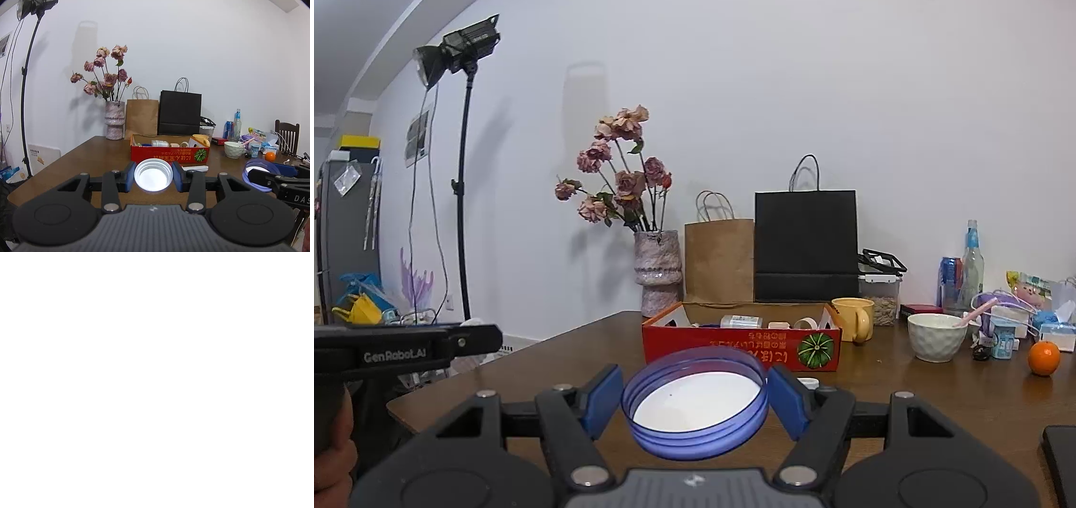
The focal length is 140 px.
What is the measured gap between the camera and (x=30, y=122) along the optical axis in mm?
953

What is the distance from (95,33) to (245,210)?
1231 millimetres

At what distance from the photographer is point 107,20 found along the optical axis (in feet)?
2.798

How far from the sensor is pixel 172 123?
0.876m

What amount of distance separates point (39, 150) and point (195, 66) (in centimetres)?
146.1

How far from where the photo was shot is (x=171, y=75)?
0.938 meters

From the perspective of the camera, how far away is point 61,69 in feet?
2.957

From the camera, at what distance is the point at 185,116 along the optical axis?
2.855ft

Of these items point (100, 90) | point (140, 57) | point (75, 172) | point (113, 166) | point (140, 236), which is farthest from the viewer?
point (140, 57)

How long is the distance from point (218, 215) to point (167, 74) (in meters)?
0.980

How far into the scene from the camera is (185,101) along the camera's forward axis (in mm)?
861

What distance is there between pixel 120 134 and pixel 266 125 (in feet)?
4.007

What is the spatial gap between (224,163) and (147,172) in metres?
0.559

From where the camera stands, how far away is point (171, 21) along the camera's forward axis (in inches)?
34.22

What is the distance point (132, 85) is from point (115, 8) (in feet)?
2.339

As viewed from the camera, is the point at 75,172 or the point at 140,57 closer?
the point at 75,172

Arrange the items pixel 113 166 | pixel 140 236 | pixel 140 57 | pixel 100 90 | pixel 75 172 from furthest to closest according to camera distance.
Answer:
pixel 140 57 → pixel 100 90 → pixel 113 166 → pixel 75 172 → pixel 140 236

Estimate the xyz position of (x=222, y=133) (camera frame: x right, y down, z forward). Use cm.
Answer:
(51.6, 3.6, 101.4)

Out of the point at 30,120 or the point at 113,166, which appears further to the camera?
the point at 30,120

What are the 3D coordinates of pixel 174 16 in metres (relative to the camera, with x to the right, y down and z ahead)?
(0.157, -0.866, 0.863)

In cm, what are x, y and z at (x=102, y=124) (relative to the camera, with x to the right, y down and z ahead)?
(-36.9, -3.5, 98.2)

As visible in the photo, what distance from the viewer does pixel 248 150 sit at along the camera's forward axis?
72.9 centimetres
